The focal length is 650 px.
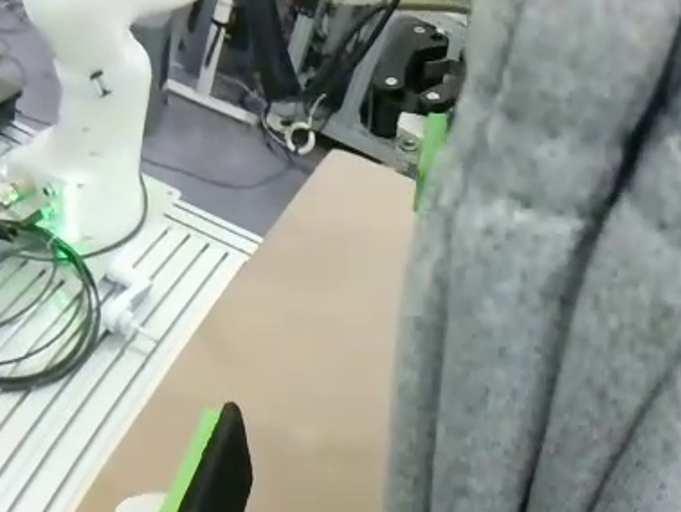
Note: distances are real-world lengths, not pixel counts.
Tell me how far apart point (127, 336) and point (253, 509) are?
1.080 feet

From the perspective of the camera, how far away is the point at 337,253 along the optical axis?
0.726m

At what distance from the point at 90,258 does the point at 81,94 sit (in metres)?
0.205

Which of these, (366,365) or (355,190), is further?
(355,190)

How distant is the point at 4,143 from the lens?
0.879 m

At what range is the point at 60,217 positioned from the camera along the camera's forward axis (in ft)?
2.512

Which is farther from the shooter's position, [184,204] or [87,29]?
[184,204]

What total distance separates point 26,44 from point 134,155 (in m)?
2.271

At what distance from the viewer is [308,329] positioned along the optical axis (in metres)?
0.623

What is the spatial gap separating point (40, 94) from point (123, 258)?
1.844 metres

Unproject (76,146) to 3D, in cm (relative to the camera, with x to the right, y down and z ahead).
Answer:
(-32.2, -12.8, 74.0)

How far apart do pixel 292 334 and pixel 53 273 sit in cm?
33.9

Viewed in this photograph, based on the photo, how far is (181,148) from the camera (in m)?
2.399

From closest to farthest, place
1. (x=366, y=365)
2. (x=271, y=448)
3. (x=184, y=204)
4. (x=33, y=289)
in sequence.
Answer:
1. (x=271, y=448)
2. (x=366, y=365)
3. (x=33, y=289)
4. (x=184, y=204)

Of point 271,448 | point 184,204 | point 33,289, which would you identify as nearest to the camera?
point 271,448

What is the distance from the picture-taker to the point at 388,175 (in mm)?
888

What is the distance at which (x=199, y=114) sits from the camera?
8.603ft

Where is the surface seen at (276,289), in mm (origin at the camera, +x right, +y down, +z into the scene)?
(-65, 33, 653)

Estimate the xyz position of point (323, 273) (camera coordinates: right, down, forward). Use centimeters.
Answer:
(-1.9, 1.8, 69.3)

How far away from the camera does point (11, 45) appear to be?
254.1 centimetres

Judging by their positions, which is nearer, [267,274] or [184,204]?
[267,274]

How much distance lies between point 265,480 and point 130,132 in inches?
18.40

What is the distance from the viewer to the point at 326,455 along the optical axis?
0.517m
